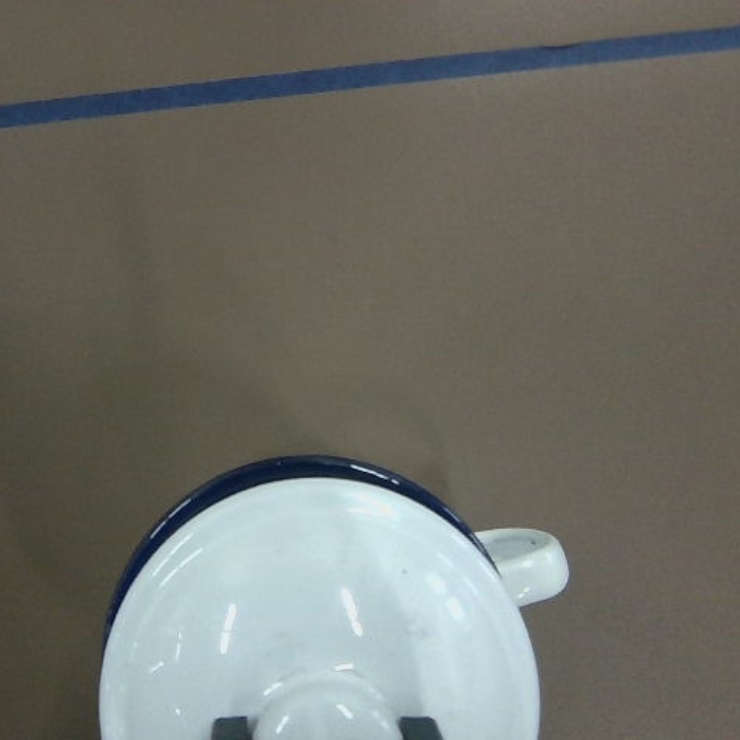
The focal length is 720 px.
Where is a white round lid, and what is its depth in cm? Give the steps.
Position in the image: (299, 581)
Edge pixels: (116, 608), (517, 608)
Size in pixels = 517 − 116 = 401 px
Real size ≈ 10.3 cm
Distance = focal length × real size ÷ size in pixels = 720 × 10.3 ÷ 401 = 18.5 cm
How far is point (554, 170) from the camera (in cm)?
29.5
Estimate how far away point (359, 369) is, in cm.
29.4
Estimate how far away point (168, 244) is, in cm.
29.8
